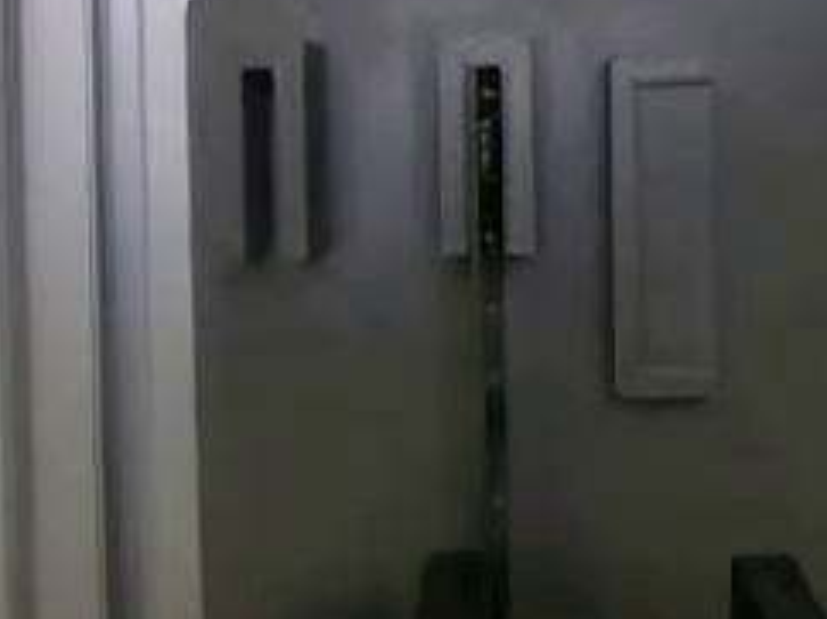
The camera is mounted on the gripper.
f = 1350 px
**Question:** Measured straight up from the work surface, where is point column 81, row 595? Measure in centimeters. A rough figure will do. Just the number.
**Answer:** 0

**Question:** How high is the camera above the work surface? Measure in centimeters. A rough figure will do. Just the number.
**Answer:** 24

